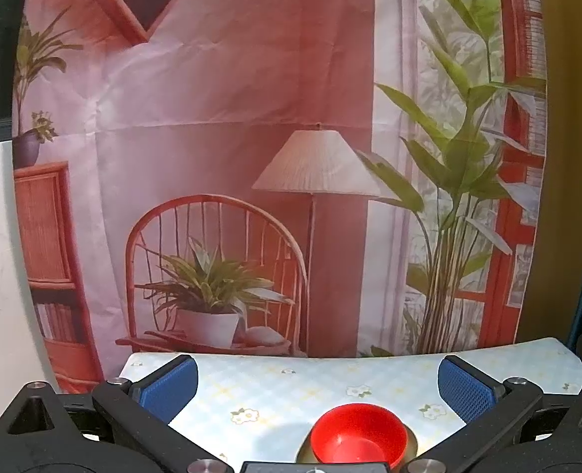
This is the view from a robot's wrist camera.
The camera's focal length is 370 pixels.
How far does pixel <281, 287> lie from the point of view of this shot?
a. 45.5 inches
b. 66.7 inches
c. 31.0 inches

c

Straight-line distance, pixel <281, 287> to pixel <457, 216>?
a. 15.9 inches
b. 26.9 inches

a

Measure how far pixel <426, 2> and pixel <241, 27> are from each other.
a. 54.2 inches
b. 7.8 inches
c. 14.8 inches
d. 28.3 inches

c

